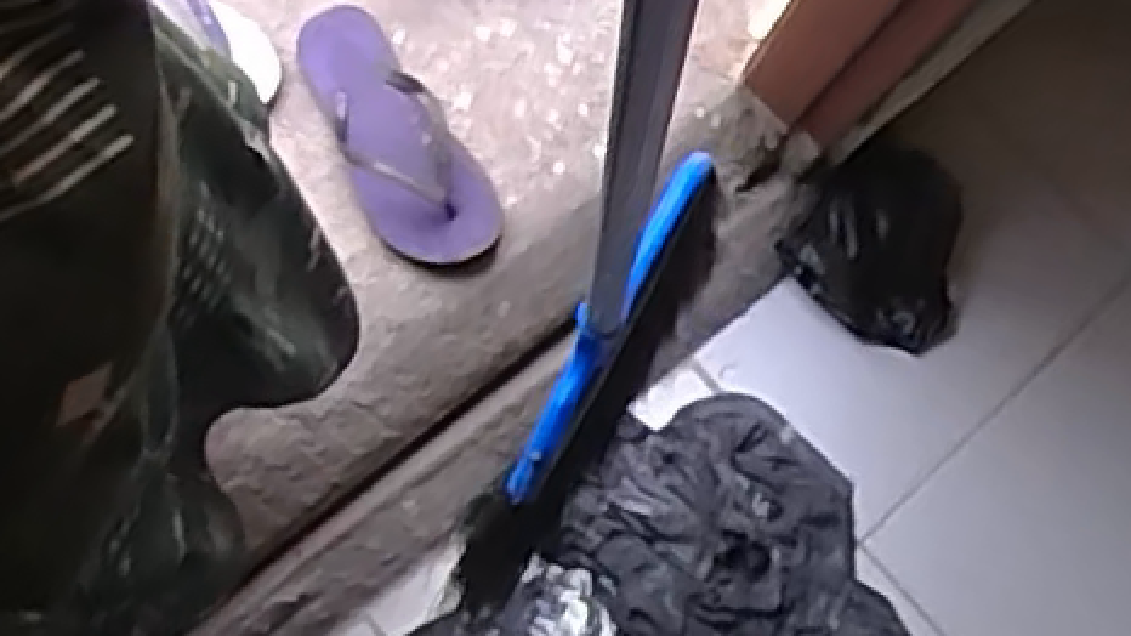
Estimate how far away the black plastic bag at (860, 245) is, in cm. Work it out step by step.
Edges: (880, 137), (880, 346)
Actual size ≈ 20.3 cm
Size in the image = 346 - 137 = 209 px
Focal length ≈ 1420 px
Distance = focal length × actual size / size in the image = 1420 × 20.3 / 209 = 137.9 cm
